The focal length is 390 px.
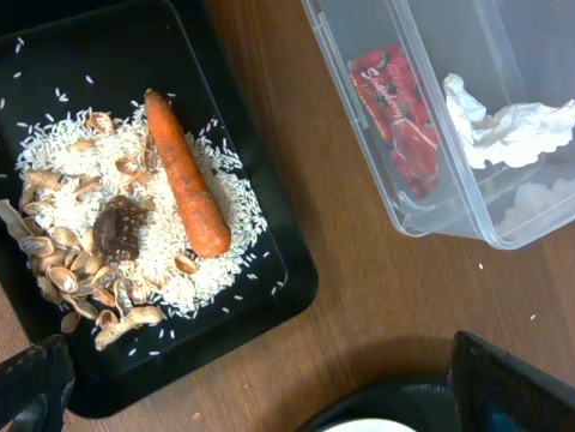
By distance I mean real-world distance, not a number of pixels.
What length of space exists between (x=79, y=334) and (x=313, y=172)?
0.716 feet

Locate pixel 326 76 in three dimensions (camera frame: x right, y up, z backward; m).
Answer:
(0.033, 0.121, -0.342)

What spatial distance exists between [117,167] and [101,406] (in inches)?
6.49

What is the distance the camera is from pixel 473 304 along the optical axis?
1.271 ft

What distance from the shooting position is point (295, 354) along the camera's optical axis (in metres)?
0.323

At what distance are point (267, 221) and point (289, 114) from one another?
0.303 feet

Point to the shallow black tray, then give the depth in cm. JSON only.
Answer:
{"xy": [294, 267], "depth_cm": 31.7}

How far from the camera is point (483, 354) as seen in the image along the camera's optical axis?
0.276 ft

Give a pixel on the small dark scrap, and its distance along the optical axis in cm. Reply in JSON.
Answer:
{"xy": [119, 228], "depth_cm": 26.4}

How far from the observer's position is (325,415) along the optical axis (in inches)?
12.44

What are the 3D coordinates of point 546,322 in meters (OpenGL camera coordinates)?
(0.270, -0.111, -0.419)

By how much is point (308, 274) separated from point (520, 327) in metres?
0.250

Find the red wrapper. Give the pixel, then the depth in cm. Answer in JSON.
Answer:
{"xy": [394, 114], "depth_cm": 33.9}

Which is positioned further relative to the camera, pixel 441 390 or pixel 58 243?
pixel 441 390

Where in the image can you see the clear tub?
(458, 168)

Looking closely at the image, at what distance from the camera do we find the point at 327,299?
334 millimetres

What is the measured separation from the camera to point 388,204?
353 mm

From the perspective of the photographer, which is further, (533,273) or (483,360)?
(533,273)

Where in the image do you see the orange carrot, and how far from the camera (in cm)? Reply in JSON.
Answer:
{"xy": [188, 174], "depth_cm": 26.9}

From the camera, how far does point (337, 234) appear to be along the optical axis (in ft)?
1.114

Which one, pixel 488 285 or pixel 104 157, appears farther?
pixel 488 285

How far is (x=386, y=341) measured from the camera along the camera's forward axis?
0.353 m
